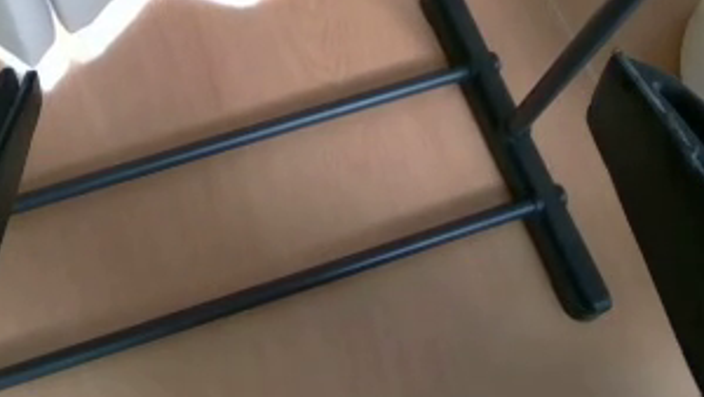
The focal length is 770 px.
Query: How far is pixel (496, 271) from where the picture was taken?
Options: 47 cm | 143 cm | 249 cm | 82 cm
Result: 82 cm
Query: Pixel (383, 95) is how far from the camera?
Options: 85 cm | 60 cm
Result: 85 cm
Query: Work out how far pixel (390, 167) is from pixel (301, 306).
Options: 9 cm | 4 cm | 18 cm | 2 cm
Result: 18 cm
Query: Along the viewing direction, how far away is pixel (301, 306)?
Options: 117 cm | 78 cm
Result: 78 cm
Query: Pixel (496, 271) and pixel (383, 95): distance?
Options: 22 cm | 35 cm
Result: 22 cm
